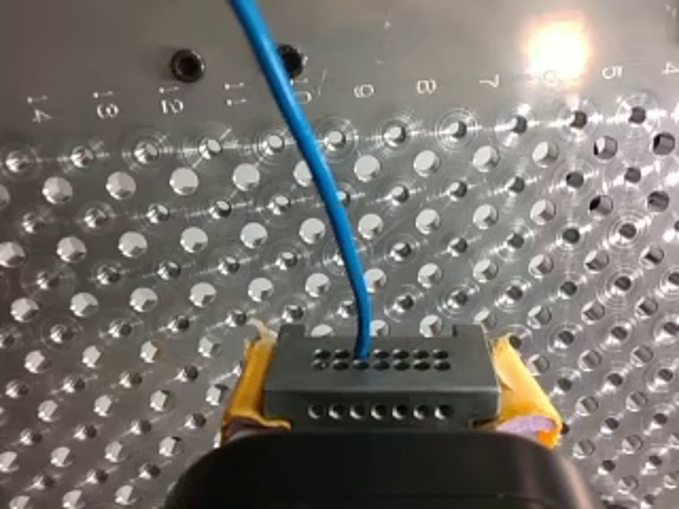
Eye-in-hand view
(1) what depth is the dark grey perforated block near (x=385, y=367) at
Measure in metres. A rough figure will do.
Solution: About 0.12 m from the camera.
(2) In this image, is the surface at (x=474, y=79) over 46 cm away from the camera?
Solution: no
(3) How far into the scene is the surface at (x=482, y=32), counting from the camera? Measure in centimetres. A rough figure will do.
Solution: It's roughly 20 cm from the lens.
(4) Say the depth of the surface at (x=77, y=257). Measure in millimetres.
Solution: About 219 mm.
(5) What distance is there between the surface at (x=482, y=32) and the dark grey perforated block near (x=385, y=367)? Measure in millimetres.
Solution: Approximately 129 mm.
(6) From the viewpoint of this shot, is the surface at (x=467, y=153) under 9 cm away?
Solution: no
